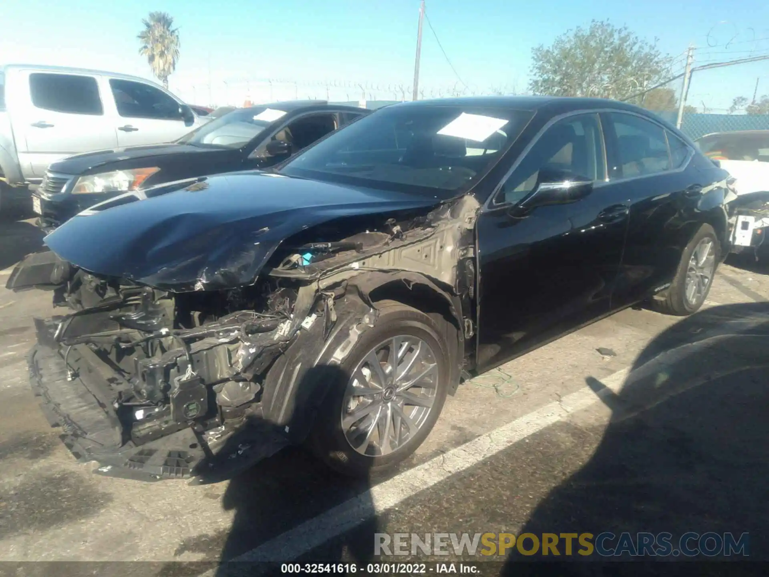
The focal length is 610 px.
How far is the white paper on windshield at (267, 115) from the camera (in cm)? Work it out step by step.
Opposite edges: (252, 118), (286, 113)
Real span ≈ 39.8 cm
Span in pixels = √((286 − 252)² + (118 − 113)²) = 34 px
Distance from the camera = focal length × real span ÷ span in pixels = 610 × 39.8 ÷ 34 = 714.1 cm
